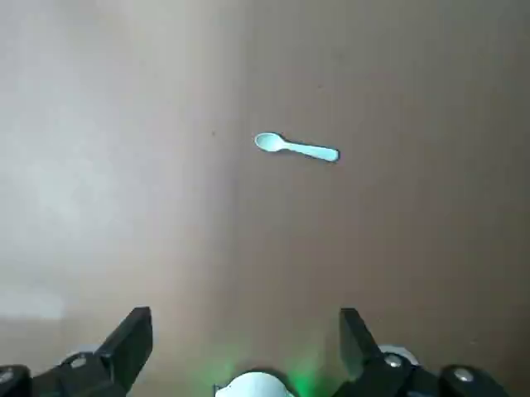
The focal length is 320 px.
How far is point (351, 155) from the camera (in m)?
0.603
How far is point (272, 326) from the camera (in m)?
0.684
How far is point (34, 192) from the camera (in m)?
0.621
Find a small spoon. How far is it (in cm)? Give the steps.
Pixel: (296, 147)
Opposite edges: (254, 139), (339, 153)
Apparent size = √((339 - 254)² + (153 - 139)²) = 86 px
Actual size ≈ 16.1 cm
Depth = focal length · actual size / apparent size = 320 · 16.1 / 86 = 59.9 cm
